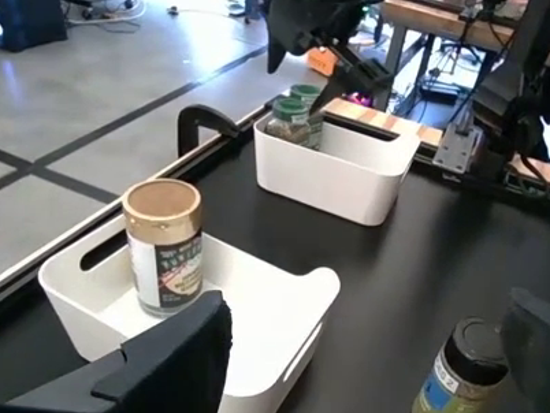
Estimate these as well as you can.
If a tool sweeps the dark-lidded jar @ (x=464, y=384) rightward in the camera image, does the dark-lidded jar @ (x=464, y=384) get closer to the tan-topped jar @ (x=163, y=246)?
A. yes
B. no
B.
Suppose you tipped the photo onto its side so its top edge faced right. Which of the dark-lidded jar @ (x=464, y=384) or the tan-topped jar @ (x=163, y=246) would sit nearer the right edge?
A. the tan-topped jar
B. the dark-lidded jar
A.
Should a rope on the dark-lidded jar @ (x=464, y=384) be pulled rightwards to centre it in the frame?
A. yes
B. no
B.
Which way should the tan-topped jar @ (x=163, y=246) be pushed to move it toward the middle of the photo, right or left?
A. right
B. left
A.
